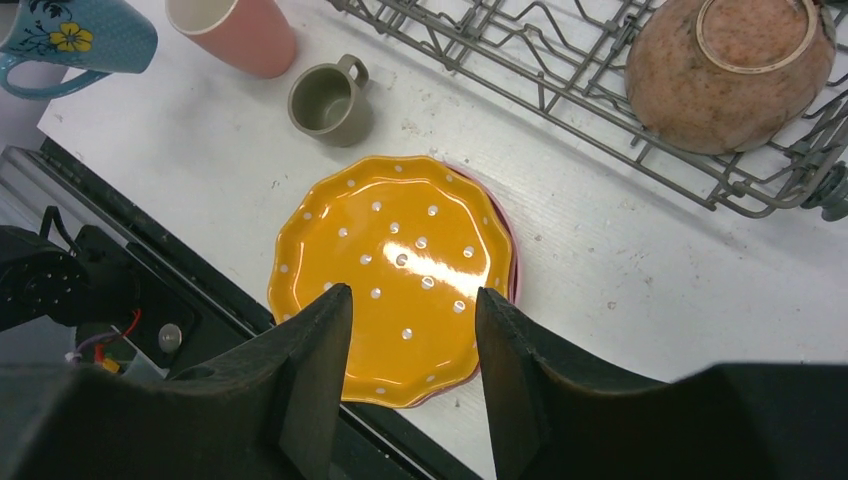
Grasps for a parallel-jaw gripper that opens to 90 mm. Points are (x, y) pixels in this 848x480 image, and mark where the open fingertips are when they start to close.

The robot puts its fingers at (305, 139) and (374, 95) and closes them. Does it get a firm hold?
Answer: Yes

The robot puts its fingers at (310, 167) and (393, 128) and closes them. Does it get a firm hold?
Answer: No

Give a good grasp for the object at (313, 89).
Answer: [[313, 148], [373, 74]]

